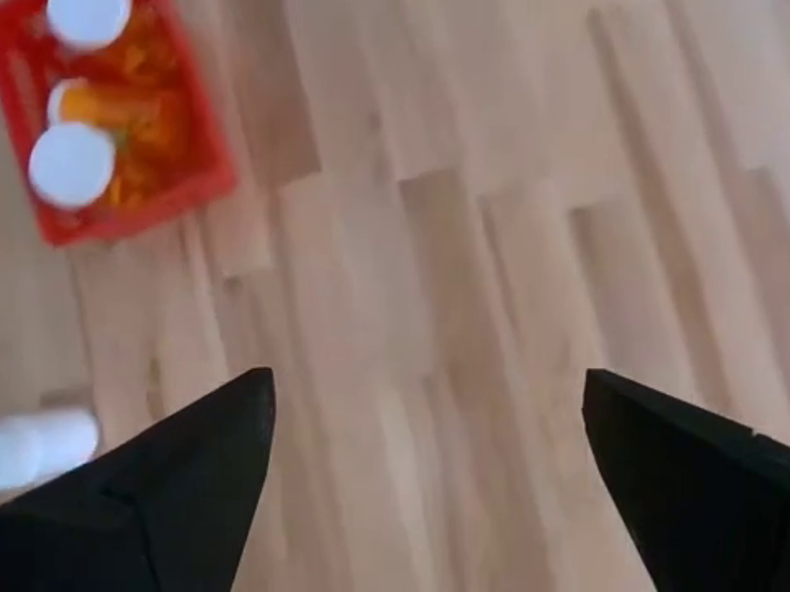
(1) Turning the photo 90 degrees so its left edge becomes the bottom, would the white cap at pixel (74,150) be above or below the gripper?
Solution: below
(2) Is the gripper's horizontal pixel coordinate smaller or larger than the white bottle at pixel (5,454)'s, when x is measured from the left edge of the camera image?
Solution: larger
